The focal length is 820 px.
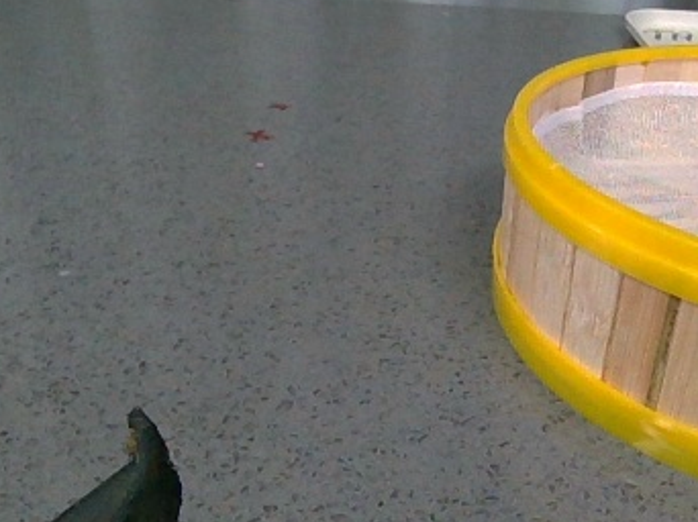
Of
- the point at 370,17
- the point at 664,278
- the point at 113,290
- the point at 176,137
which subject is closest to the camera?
the point at 664,278

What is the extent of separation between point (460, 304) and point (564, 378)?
0.062 metres

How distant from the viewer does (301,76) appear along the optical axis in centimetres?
53.5

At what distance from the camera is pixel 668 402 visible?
0.689ft

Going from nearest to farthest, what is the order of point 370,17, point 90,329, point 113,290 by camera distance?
point 90,329, point 113,290, point 370,17

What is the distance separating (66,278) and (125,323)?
0.136 feet

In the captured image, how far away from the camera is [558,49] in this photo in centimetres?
60.6

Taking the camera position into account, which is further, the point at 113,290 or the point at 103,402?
the point at 113,290

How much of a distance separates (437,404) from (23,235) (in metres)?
0.193

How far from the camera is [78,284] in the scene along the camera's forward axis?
30.7 centimetres

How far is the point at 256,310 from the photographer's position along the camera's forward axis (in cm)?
28.8

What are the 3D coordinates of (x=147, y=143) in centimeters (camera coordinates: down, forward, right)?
(-5.9, 43.1, -10.1)

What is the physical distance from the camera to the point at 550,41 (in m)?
0.630

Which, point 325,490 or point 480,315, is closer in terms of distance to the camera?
point 325,490

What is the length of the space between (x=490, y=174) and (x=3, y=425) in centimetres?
24.4

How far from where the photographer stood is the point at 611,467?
216 millimetres

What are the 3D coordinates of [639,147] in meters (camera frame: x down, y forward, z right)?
(-0.049, 0.342, 0.125)

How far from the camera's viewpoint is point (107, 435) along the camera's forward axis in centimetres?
23.3

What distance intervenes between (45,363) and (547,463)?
157mm

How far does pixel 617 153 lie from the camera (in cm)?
33.7

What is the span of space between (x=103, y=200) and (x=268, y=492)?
19.8 cm

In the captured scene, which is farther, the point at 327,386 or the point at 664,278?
the point at 327,386

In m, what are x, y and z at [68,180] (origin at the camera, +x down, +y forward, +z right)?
(-0.036, 0.389, -0.127)
